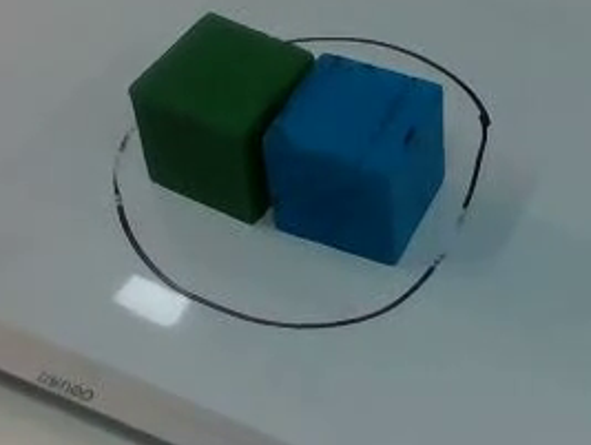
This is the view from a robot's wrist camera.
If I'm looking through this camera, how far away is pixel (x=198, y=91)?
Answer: Looking through the camera, pixel (x=198, y=91) is about 49.3 cm away.
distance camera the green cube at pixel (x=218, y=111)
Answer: The camera is separated from the green cube at pixel (x=218, y=111) by 48.6 cm.
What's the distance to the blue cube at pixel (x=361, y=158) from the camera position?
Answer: From the look of it, the blue cube at pixel (x=361, y=158) is 46.4 cm from the camera.
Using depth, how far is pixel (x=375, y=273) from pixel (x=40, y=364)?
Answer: The real-world distance between pixel (x=375, y=273) and pixel (x=40, y=364) is approximately 12.1 cm.
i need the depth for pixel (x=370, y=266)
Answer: The distance from the camera to pixel (x=370, y=266) is 49.7 cm.
